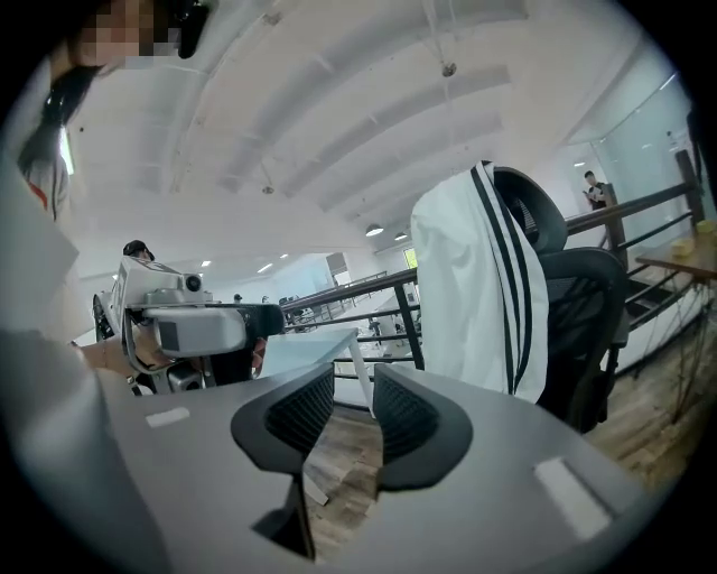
depth of the surface at (343, 332) = 100.5 cm
the surface at (485, 302) camera depth = 18.8 cm
estimated depth of the surface at (420, 207) = 25.6 cm
the surface at (418, 222) depth value = 26.1 cm
the surface at (231, 332) or the surface at (490, 280) farther away = the surface at (490, 280)
the surface at (317, 129) camera distance = 193.8 cm
